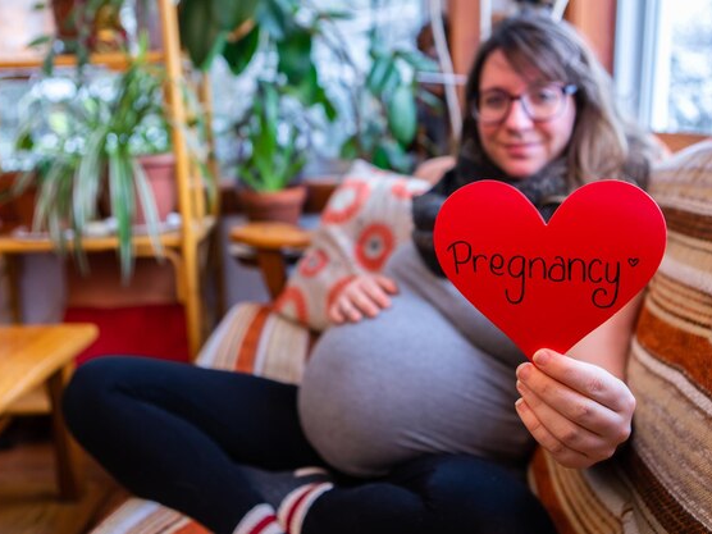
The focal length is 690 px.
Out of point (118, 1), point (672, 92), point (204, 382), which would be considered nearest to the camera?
point (204, 382)

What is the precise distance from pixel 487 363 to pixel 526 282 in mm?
409

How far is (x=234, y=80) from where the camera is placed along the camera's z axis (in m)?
2.57

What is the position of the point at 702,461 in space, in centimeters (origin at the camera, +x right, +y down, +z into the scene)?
(33, 19, 66)

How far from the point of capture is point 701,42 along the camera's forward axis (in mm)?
1485

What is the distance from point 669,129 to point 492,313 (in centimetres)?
114

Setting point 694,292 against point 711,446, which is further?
point 694,292

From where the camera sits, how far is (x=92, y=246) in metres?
1.87

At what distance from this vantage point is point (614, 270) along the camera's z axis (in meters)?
0.61

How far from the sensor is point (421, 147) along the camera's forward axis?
7.87 ft

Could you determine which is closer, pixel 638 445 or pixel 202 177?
pixel 638 445

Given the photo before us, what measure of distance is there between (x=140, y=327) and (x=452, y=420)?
1303 millimetres

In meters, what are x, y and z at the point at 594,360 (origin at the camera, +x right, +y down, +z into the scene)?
(0.32, 0.13, 0.93)

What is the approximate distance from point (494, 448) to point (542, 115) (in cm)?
50

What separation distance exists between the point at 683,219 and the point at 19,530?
1546mm

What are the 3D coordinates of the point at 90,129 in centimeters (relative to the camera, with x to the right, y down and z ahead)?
(-71, -37, 187)

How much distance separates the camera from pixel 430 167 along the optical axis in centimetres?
175

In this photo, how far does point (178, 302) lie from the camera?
2.10 m

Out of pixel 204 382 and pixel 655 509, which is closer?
pixel 655 509

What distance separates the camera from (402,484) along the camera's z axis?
96 cm

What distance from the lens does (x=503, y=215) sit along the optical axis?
2.11ft

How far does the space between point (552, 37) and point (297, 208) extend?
1.23 meters

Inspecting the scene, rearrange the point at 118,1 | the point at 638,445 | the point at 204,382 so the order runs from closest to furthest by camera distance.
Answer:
the point at 638,445 < the point at 204,382 < the point at 118,1
